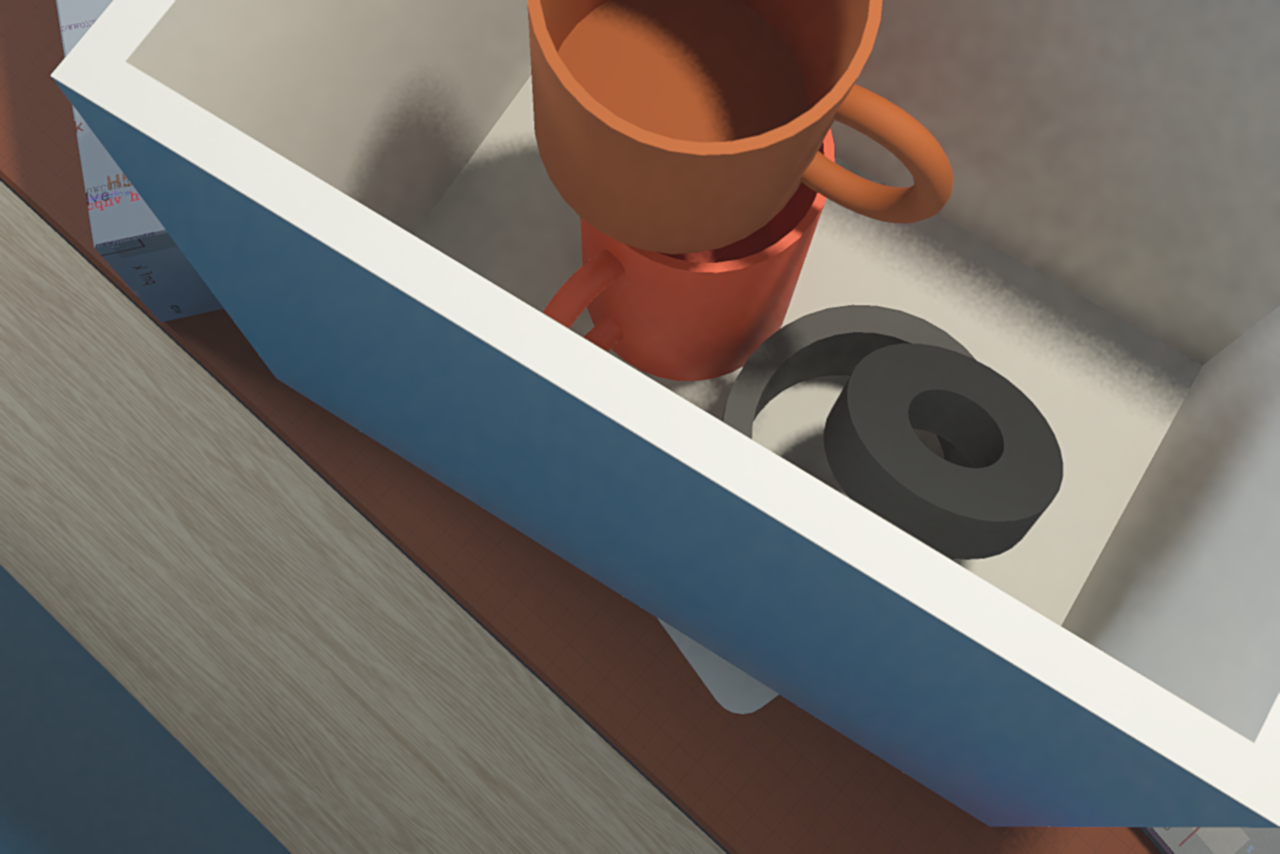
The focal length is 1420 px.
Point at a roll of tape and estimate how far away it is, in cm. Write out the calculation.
Pixel: (927, 482)
Endpoints: (843, 387), (1045, 509)
Size in pixels = sqrt((1045 - 843)^2 + (509 - 387)^2) = 236 px
Actual size: about 7.0 cm
Depth = focal length * actual size / size in pixels = 1420 * 7.0 / 236 = 42.1 cm
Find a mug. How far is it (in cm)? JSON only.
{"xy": [714, 98], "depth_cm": 42.6}
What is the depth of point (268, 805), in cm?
127.1
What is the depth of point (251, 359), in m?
0.526
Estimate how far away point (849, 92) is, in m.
0.349
